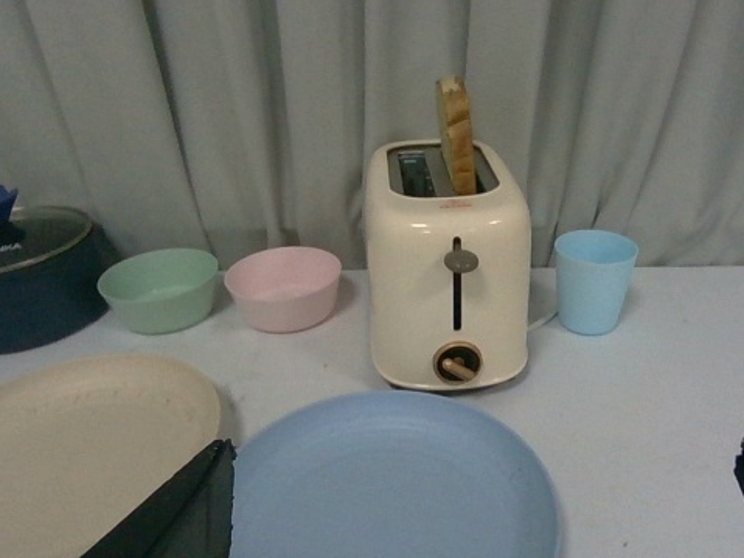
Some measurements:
Query: How far is it from the fingertips to the cream toaster?
Result: ~351 millimeters
Query: How far is it from the fingertips to the blue plate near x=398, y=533?
Result: ~319 millimeters
